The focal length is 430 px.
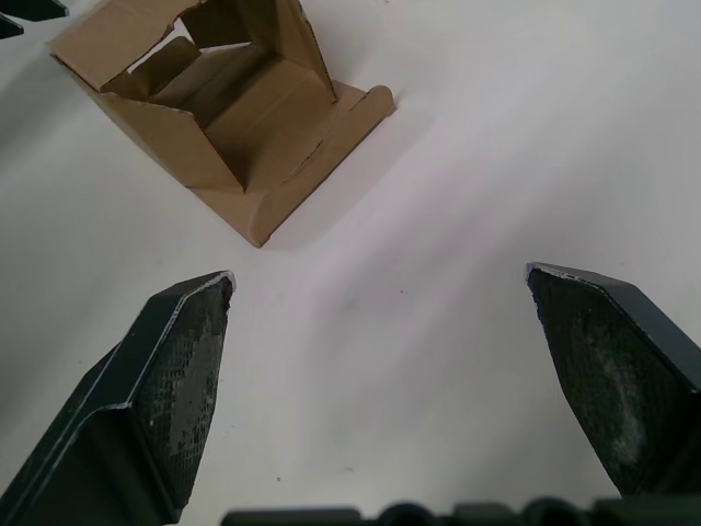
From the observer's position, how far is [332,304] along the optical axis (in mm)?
158

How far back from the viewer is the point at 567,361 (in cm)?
8.7

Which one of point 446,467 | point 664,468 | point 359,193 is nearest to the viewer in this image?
point 664,468

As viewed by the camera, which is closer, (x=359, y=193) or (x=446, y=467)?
(x=446, y=467)

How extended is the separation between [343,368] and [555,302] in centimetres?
7.5

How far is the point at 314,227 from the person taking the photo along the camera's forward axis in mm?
179

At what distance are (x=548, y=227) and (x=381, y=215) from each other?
6.1cm

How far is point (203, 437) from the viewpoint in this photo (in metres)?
0.079

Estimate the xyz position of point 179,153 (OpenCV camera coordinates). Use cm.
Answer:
(-7.3, -4.4, 18.0)

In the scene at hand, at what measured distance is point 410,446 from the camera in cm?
12.6

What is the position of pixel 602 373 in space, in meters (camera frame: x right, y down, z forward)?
(0.044, 0.020, 0.075)

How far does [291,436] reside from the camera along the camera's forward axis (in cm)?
13.8

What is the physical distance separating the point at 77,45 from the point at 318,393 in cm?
15.3

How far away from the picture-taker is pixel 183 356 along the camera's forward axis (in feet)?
0.238

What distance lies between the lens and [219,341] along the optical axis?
9.2 centimetres

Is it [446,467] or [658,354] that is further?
[446,467]

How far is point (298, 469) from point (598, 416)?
90 millimetres

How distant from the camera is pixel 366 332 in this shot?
14.9 centimetres

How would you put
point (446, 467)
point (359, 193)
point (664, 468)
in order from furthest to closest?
point (359, 193), point (446, 467), point (664, 468)

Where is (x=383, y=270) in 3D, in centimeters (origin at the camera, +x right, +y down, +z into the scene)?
(1.2, 0.4, 16.0)

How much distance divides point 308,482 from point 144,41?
0.161 metres

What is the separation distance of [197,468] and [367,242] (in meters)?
0.107

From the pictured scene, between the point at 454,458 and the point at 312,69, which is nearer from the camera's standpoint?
the point at 454,458
